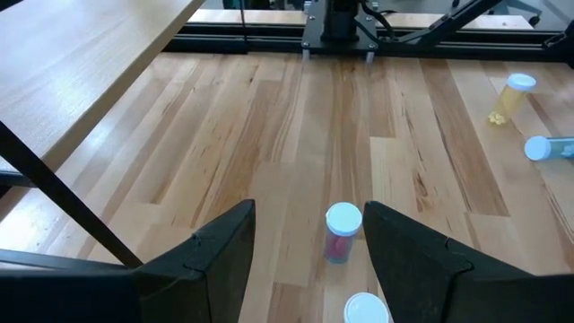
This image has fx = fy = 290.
<question>Work out how far the gripper fingertips are from the small pink bottle at (x=343, y=215). Report lengths in mm.</question>
<answer>~117 mm</answer>
<question>which way to nudge the arm for the yellow bottle at (x=521, y=82), left or right</question>
<answer>Right</answer>
<question>Figure out if the end effector must move up or down in its own image frame to point at the yellow bottle at (x=521, y=82).</question>
<answer>Up</answer>
<question>What depth does the camera see the yellow bottle at (x=521, y=82) at? Report lengths in mm.</question>
<answer>~326 mm</answer>
